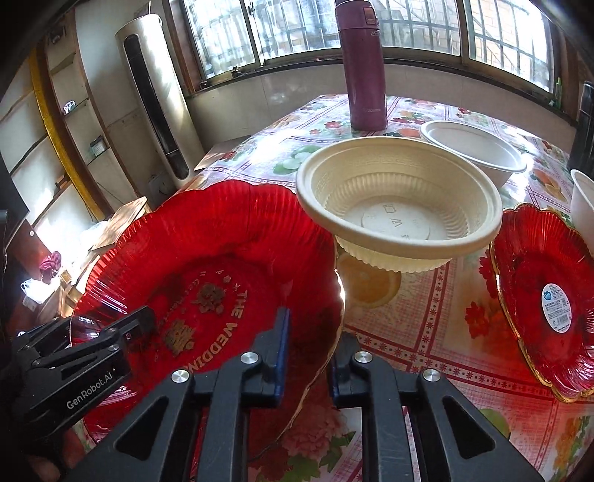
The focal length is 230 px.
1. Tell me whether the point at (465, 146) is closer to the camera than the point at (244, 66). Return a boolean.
true
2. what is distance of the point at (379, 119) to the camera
0.301 m
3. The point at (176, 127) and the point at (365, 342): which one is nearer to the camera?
the point at (365, 342)
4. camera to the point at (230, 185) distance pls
0.165 m
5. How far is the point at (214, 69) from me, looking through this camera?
1.265 m
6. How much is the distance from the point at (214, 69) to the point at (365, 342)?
2.058 m
